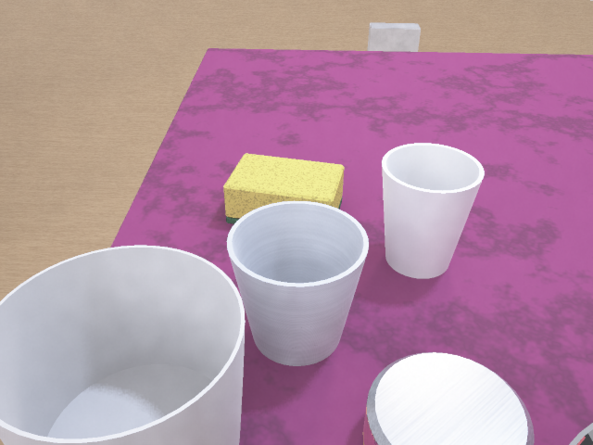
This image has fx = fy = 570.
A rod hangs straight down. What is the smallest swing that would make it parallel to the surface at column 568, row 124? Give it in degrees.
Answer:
90
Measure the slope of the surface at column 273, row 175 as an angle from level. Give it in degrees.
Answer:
0
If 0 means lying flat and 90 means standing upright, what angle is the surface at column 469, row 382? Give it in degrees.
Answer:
0
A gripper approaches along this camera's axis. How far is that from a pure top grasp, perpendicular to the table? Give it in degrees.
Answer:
55
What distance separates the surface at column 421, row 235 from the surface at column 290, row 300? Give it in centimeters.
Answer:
13.1
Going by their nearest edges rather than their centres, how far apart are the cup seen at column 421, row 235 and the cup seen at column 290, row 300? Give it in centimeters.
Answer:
4.7
